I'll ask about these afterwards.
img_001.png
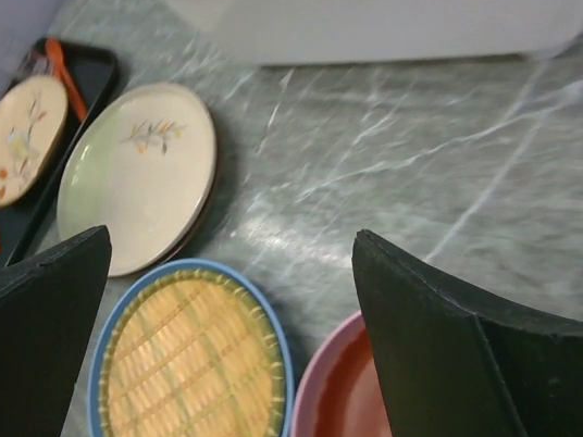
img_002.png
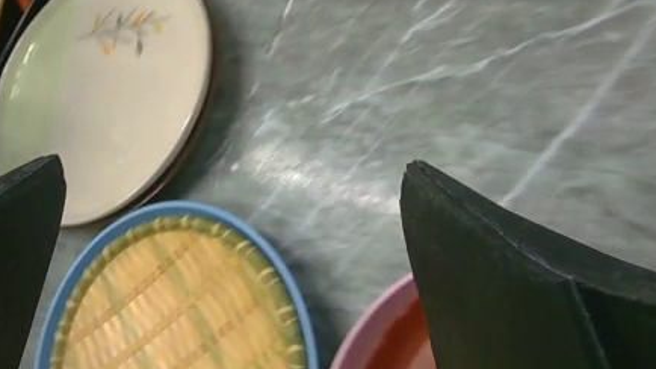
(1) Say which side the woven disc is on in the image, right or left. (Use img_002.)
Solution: Left.
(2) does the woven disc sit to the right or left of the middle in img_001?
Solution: Left.
